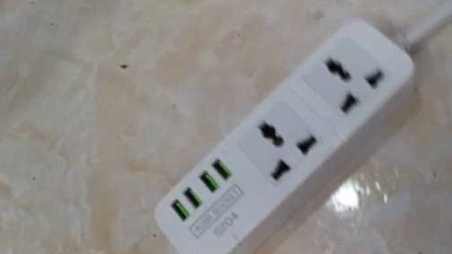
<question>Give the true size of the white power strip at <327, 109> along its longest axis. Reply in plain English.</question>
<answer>A ruler laid along the white power strip at <327, 109> would read about 0.158 metres.</answer>
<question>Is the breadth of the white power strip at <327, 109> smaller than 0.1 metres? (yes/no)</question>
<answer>Yes.</answer>
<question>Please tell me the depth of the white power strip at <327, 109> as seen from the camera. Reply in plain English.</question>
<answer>From the lens, the white power strip at <327, 109> is about 0.234 metres away.</answer>
